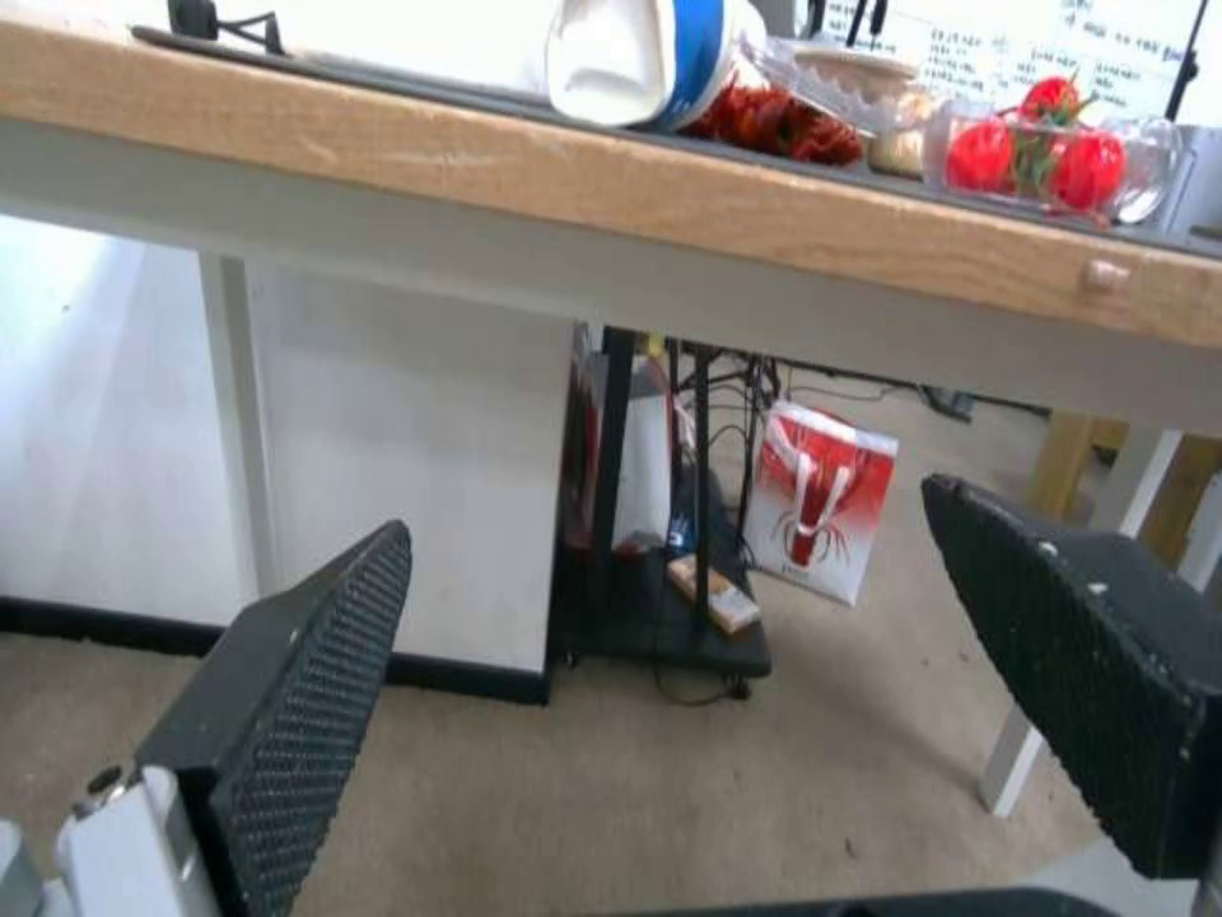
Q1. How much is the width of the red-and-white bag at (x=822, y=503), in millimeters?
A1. 284 millimeters

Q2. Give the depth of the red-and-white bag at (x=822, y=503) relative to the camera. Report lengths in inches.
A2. 54.7 inches

